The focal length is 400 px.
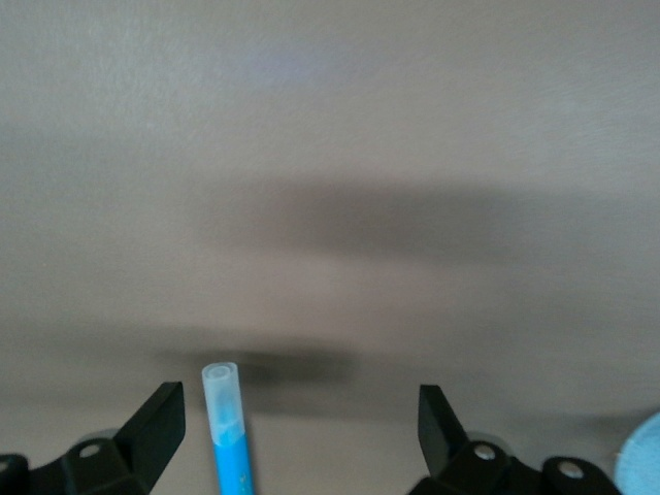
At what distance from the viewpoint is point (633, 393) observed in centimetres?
19.6

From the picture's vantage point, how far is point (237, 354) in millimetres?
183

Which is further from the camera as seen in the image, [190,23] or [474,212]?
[474,212]

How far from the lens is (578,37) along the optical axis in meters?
0.155

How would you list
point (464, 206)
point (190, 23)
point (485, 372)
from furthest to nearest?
1. point (485, 372)
2. point (464, 206)
3. point (190, 23)

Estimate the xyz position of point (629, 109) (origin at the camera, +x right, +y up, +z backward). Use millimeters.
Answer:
(122, 57, -162)

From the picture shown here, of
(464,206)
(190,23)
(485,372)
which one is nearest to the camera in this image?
(190,23)

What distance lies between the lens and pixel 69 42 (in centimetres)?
14.8

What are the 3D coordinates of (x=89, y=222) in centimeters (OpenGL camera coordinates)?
(-10.2, 1.1, -16.5)

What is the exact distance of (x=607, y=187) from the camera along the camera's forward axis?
0.170 meters

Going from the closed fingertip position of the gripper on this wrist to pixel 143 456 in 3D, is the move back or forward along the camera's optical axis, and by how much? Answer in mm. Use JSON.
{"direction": "back", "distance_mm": 47}

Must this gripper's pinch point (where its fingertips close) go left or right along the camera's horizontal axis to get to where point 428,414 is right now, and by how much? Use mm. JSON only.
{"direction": "right", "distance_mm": 43}

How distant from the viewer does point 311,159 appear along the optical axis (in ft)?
0.533

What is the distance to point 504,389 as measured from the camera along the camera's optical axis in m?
0.193

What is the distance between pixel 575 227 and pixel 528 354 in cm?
6.3

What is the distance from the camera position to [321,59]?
0.502 feet

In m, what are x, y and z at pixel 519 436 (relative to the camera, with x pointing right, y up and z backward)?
(0.095, -0.095, -0.201)

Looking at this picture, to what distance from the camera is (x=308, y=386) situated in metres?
0.189

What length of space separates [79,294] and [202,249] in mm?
59

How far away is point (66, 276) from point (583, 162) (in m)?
0.226

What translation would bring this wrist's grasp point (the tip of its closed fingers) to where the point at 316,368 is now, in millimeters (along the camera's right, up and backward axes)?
(3, 4, -23)

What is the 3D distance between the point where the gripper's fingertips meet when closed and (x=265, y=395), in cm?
3.5

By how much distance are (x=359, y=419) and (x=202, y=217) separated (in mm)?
121

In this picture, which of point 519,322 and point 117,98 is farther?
point 519,322

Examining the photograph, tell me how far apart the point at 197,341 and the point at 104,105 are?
0.105m

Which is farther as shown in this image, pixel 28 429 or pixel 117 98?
pixel 28 429

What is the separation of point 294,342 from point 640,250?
0.532ft
